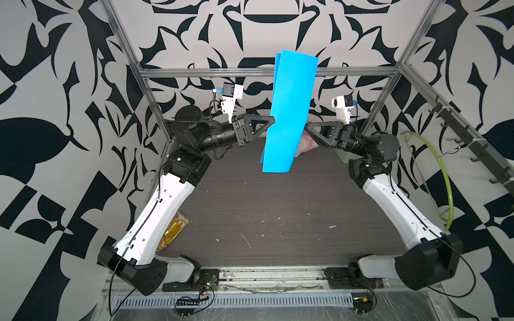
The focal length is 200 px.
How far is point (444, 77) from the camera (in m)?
0.726
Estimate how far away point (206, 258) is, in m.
0.811
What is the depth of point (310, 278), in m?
0.767
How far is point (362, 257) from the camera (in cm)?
67.2
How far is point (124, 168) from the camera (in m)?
0.866
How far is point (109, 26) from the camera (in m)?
0.773
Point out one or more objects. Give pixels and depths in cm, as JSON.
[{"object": "white slotted cable duct", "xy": [127, 303], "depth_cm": 70.7}]
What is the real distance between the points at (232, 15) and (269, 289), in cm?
103.4
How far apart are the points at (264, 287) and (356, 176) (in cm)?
52.8
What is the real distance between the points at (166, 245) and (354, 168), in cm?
76.1
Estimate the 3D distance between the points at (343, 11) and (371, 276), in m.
0.928
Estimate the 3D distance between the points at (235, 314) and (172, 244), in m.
0.358
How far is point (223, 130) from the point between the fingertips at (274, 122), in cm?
12.9
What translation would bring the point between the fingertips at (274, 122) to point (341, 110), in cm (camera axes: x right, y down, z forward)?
18.2, -3.8, 3.0
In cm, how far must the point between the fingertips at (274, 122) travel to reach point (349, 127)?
18.9
